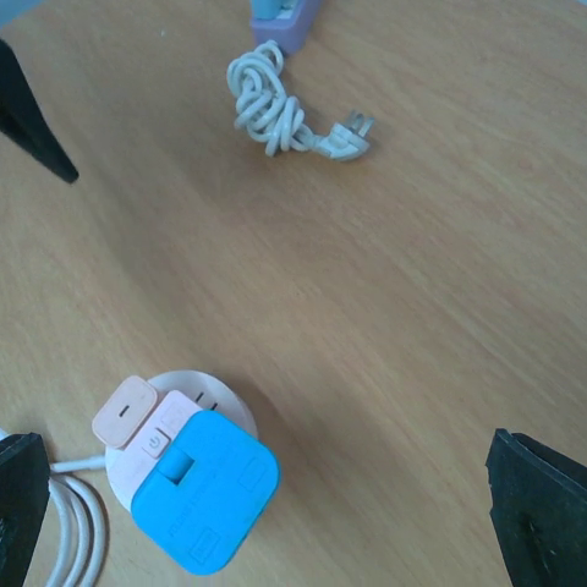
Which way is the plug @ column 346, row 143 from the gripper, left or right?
Right.

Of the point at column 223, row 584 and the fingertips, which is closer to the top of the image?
The fingertips are closer to the top edge than the point at column 223, row 584.

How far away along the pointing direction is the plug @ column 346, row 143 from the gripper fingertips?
Close to 13.3in.

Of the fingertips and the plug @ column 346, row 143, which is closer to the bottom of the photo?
The fingertips are closer to the bottom edge than the plug @ column 346, row 143.

